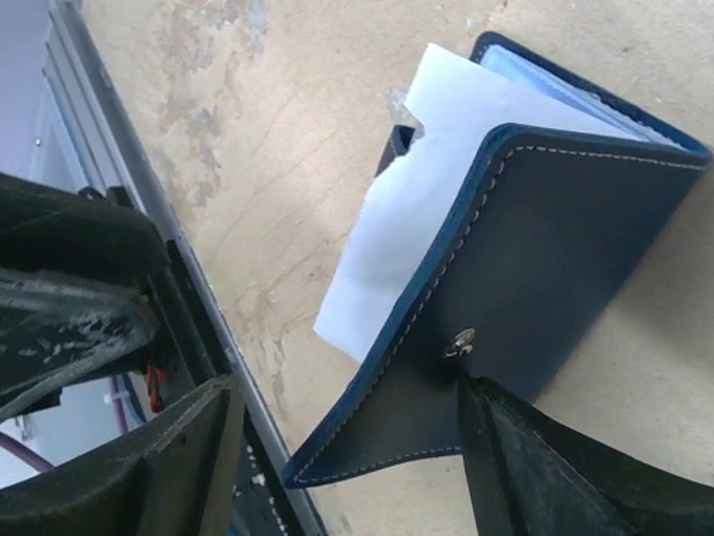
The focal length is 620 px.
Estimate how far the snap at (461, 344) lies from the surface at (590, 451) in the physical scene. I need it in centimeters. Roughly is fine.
4 cm
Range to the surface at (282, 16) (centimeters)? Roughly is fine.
27 cm
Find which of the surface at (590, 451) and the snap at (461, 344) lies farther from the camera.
the snap at (461, 344)
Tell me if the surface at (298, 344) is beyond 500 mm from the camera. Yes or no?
no
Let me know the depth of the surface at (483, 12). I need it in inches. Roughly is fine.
7 in
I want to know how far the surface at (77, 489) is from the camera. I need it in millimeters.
73 mm
